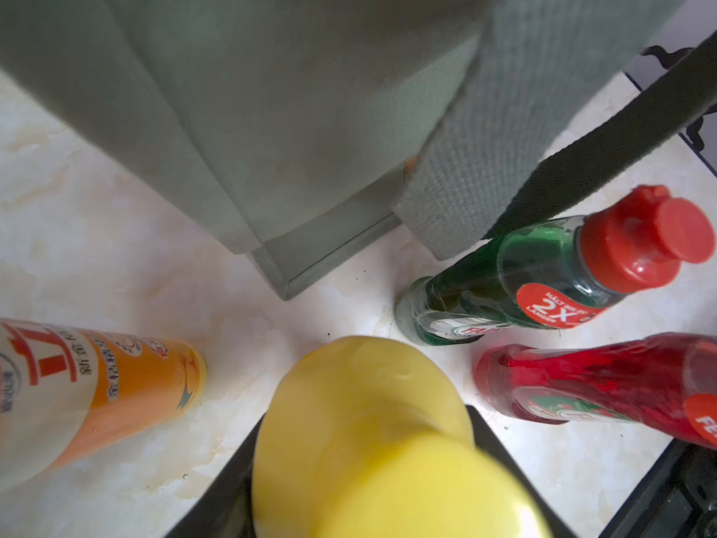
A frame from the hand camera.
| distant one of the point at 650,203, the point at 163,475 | the point at 163,475 |
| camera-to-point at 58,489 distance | 21.6 centimeters |
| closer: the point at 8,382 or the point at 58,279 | the point at 8,382 |
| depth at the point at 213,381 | 24.7 centimeters |
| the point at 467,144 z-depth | 6.0 centimeters |
